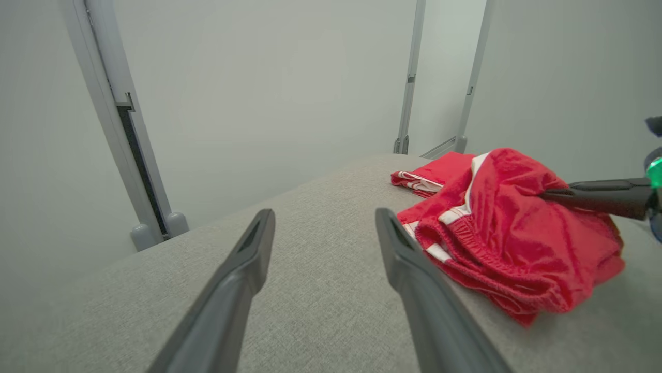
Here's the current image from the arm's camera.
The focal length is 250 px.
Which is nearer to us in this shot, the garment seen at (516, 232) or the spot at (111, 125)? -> the garment seen at (516, 232)
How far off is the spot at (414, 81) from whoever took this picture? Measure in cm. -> about 106.4 cm
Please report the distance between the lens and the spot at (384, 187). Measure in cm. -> about 43.6 cm
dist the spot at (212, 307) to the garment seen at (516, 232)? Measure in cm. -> about 25.5 cm
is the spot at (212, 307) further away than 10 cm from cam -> nope
